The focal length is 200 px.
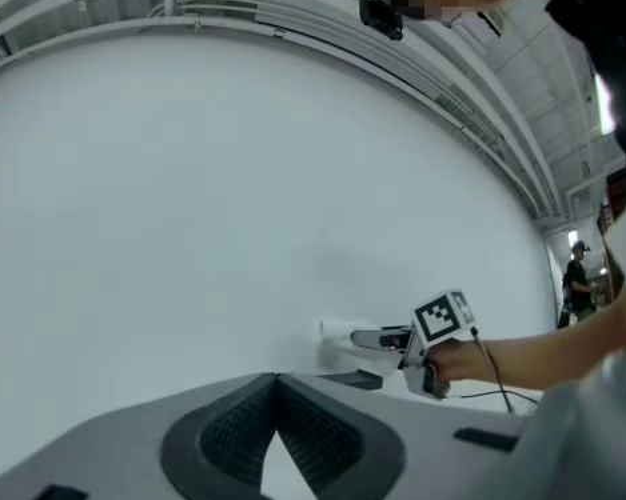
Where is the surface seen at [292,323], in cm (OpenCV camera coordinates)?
(-3.8, 14.9, 39.2)

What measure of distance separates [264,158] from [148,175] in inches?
11.50

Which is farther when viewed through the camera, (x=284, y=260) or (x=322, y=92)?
(x=322, y=92)

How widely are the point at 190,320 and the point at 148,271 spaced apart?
0.128m

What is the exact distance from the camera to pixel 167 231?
13.44 inches

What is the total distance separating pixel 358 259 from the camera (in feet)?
1.689

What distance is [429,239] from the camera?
68.2 centimetres

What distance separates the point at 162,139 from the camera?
1.313 feet

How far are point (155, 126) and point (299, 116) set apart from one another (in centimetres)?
44.6

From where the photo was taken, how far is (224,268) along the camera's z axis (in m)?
0.369

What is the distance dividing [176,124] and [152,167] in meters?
0.164

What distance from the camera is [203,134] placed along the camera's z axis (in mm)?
453

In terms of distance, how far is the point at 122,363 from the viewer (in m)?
0.225

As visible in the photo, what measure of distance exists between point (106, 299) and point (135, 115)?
1.732 ft

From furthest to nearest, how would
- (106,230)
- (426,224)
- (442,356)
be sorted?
(426,224)
(106,230)
(442,356)

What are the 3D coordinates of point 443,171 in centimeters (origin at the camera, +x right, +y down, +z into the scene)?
(66.5, -39.9, 94.5)

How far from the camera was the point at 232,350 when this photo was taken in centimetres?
32.5

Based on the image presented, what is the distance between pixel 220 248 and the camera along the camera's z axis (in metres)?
0.378

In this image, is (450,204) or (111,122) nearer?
(111,122)

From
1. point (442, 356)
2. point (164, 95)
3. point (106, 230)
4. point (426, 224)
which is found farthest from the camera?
point (426, 224)

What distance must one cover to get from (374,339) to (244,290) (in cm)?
25.3

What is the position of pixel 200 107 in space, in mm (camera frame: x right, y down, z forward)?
(-311, -442, 482)

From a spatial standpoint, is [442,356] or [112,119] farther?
[112,119]
